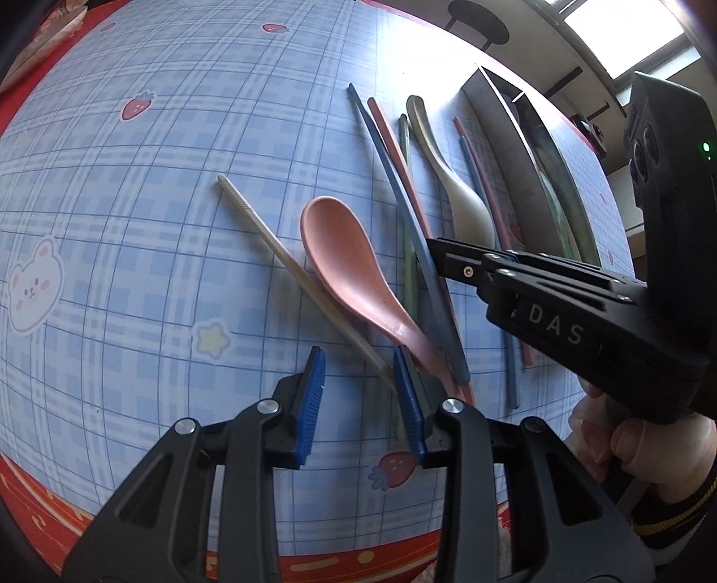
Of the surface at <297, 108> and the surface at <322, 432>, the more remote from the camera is the surface at <297, 108>.
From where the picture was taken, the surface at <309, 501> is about 111 millimetres away.
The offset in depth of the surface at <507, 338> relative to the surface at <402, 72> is -35 millimetres.
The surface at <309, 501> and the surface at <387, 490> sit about 44 millimetres from each other.
